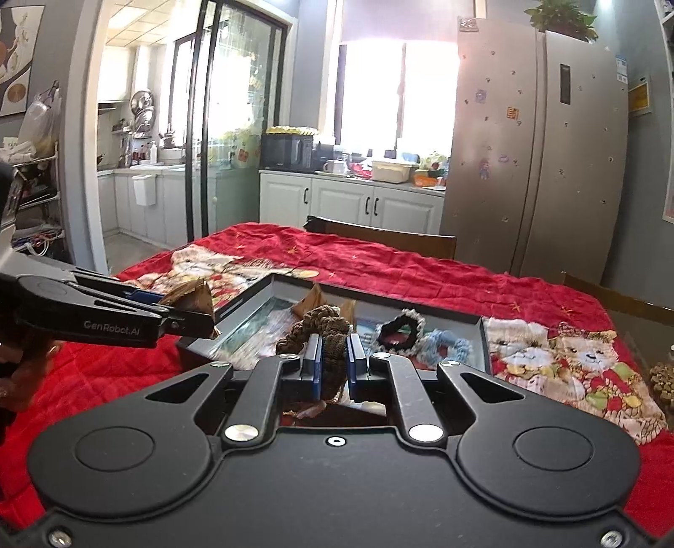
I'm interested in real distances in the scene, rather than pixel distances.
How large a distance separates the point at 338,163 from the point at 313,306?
182.9 centimetres

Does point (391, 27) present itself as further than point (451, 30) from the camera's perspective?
Yes

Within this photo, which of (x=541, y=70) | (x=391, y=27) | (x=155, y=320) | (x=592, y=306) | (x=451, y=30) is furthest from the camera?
(x=391, y=27)

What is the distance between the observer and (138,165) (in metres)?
2.920

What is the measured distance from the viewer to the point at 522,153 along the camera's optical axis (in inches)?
46.39

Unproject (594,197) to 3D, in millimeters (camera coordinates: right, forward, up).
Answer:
(1207, 1063, 314)

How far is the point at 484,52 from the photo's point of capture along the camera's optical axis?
108.9cm

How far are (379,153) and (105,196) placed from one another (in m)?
3.077

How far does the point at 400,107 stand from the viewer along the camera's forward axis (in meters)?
2.107

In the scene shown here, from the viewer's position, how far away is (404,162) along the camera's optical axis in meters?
1.986

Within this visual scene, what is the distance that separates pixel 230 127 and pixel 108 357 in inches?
81.86

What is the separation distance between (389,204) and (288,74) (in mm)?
1450

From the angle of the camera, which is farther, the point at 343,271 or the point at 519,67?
the point at 519,67

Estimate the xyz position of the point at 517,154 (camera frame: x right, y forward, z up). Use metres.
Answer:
(0.826, 1.191, 0.499)

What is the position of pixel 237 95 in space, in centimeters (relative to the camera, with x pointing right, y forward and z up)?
(-71.8, 199.9, 125.3)

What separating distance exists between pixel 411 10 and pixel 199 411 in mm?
2691

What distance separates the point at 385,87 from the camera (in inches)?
83.41

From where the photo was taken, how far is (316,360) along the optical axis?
10.3 centimetres

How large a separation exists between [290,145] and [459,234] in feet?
4.367

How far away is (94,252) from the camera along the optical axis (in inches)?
47.86

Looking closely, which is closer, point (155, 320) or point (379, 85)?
point (155, 320)

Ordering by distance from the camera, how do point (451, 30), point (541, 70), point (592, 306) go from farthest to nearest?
point (451, 30)
point (541, 70)
point (592, 306)

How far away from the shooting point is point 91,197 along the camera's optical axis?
3.737ft
